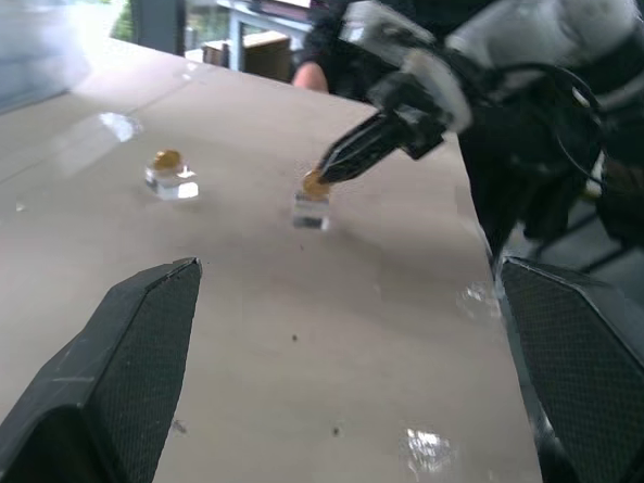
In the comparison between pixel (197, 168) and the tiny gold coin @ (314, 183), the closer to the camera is the tiny gold coin @ (314, 183).
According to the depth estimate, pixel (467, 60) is thirty-one centimetres from the camera.
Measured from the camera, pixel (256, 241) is thirty-one centimetres away.
